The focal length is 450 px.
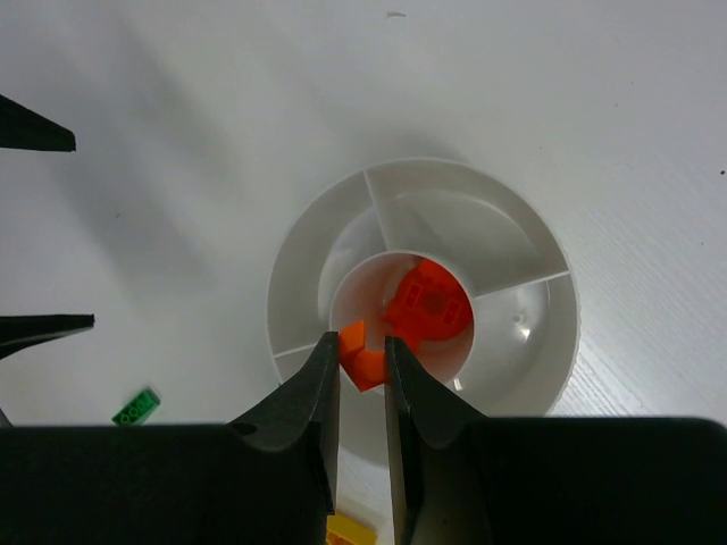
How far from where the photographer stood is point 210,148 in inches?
13.16

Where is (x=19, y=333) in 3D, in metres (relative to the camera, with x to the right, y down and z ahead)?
(-0.141, 0.022, 0.177)

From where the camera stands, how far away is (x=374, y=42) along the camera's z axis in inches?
11.91

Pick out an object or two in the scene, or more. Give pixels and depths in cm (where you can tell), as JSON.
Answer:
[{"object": "green brick", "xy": [136, 405], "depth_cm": 34.8}, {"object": "larger red-orange brick", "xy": [431, 304]}, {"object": "yellow brick", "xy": [349, 529]}, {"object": "small orange brick", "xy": [361, 367], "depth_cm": 13.2}, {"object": "round white dish", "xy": [454, 216], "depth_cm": 29.3}]

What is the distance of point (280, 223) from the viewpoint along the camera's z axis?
0.32 m

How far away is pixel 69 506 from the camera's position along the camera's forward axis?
0.098 ft

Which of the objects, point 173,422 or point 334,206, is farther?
point 173,422

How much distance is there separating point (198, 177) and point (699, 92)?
0.33 meters

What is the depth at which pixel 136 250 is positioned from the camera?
13.91 inches

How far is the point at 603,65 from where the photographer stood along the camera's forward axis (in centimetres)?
26.9

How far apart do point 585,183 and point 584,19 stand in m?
0.10

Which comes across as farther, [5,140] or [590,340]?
[590,340]

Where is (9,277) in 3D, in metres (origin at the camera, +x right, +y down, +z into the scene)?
(-0.315, 0.000, 0.385)

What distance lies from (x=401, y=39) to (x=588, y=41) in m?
0.12

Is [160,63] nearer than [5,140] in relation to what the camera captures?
No

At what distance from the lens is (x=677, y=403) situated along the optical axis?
0.27 metres

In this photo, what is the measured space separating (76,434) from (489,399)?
0.28m

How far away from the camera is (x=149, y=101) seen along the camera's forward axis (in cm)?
34.6
